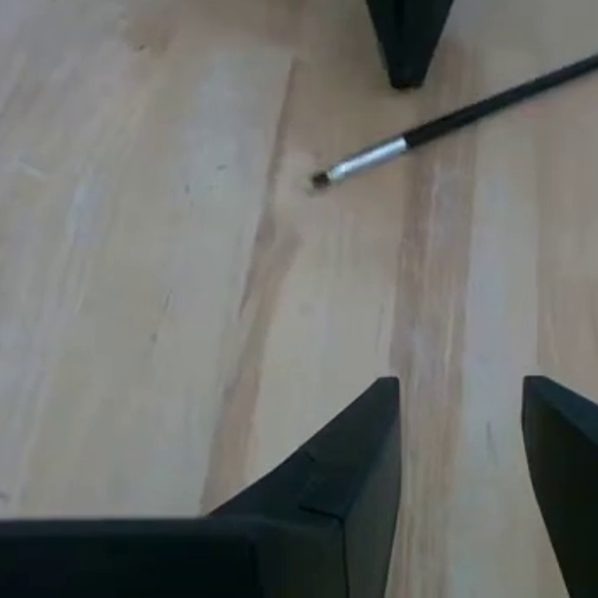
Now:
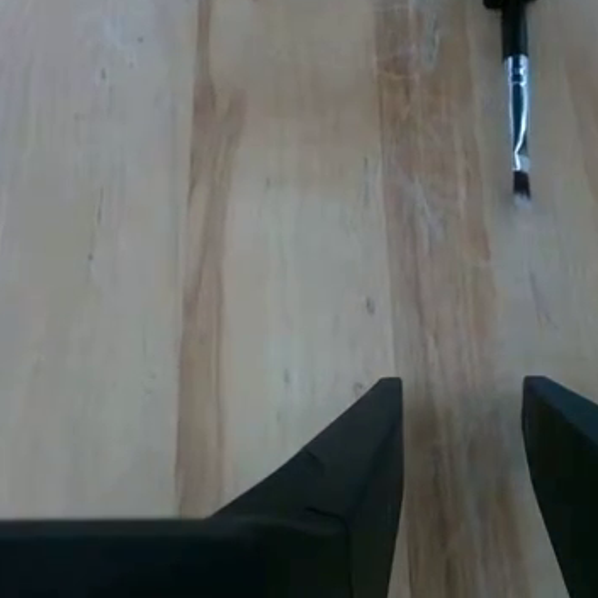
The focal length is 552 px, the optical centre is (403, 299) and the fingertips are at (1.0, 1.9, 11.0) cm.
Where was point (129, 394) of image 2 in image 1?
[170, 451]
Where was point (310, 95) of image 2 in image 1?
[348, 245]
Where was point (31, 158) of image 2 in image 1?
[116, 245]
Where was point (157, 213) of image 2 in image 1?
[213, 314]
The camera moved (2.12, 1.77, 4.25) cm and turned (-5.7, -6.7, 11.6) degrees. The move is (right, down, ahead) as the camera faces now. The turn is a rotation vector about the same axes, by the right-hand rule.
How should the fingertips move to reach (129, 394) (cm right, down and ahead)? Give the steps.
Same point in image 1: (170, 451)
Lens distortion: small
Without the rotation = (170, 451) rotated by (5.7, 6.7, -11.6) degrees = (274, 424)
Shift in x = 274 - 129 = 145 px
Pixels from centre = 274 - 403 = -129 px
Depth = (focal length * move right - pixels from centre * move ahead) / shift = (552 * 2.12 - (-129) * 4.25) / 145 = (1170.24 - (-548.25)) / 145 = 1718.49 / 145 = 11.9 cm
Right of the camera = (x - centre x) * depth / focal length = (129 - 403) * 11.9 / 552 = -5.9 cm
Down from the camera = (y - centre y) * depth / focal length = (394 - 299) * 11.9 / 552 = 2.0 cm
From the fingertips = (right, down, depth) - fingertips = (-5.9, 2.0, 11.9) - (1.0, 1.9, 11.0) = (-6.9, 0.1, 0.9) cm
If I closed now, would that point be between the fingertips? no
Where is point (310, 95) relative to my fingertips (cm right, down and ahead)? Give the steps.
Same point in image 1: (348, 245)
Lens distortion: small
Without the rotation = (348, 245) rotated by (5.7, 6.7, -11.6) degrees = (397, 195)
Shift in y = 195 - 95 = 100 px
Pixels from centre = 195 - 299 = -104 px
Depth = (focal length * move down - pixels from centre * move ahead) / shift = (552 * 1.77 - (-104) * 4.25) / 100 = (977.04 - (-442)) / 100 = 1419.04 / 100 = 14.2 cm
Right of the camera = (x - centre x) * depth / focal length = (310 - 403) * 14.2 / 552 = -2.4 cm
Down from the camera = (y - centre y) * depth / focal length = (95 - 299) * 14.2 / 552 = -5.2 cm
From the fingertips = (right, down, depth) - fingertips = (-2.4, -5.2, 14.2) - (1.0, 1.9, 11.0) = (-3.4, -7.1, 3.2) cm
If I closed now, would that point be between the fingertips? no
